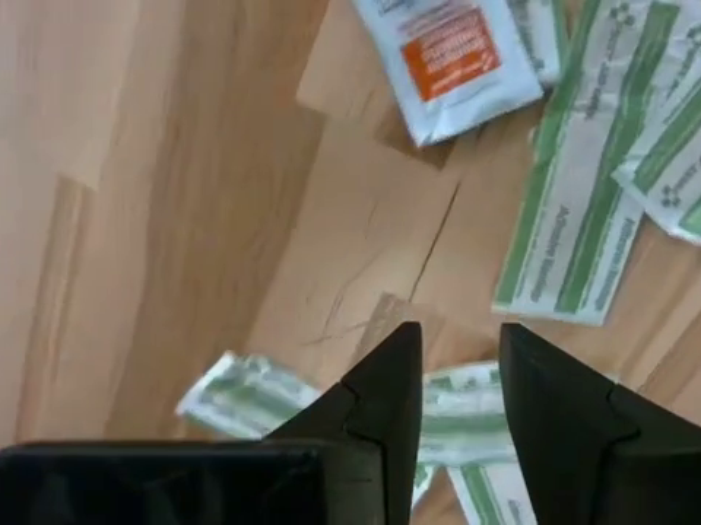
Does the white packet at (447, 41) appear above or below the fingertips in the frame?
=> above
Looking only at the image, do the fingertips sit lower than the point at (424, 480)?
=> no
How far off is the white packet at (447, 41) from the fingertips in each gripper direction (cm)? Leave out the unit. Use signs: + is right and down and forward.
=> [-0.2, -6.8, 3.3]
